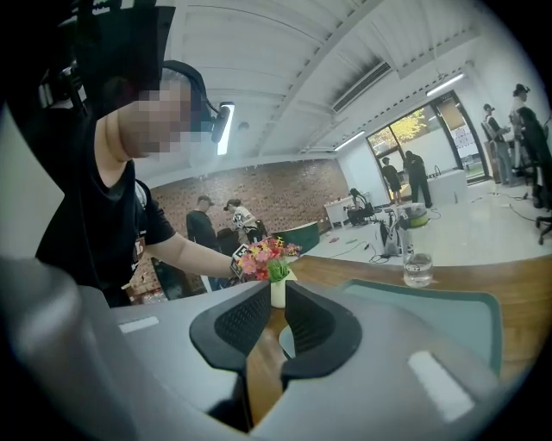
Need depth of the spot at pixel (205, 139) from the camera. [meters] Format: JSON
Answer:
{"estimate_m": 2.15}
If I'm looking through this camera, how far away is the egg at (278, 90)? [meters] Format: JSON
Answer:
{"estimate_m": null}
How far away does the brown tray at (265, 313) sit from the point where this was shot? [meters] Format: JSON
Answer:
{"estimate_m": null}
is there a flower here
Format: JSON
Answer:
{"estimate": true}
